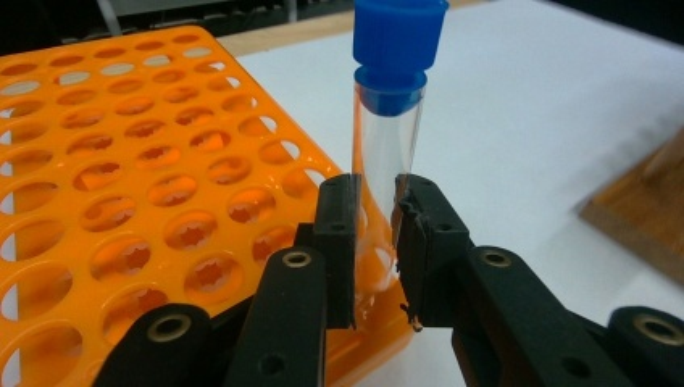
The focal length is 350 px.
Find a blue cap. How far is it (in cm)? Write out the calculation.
Position in the image: (397, 24)
Edges: (355, 58), (433, 58)
Apparent size = 433 - 355 = 78 px
Actual size: about 1.3 cm
Depth = focal length * actual size / apparent size = 350 * 1.3 / 78 = 5.8 cm
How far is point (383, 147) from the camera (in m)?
0.067
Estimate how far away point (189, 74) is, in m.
0.195
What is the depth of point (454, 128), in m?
0.257
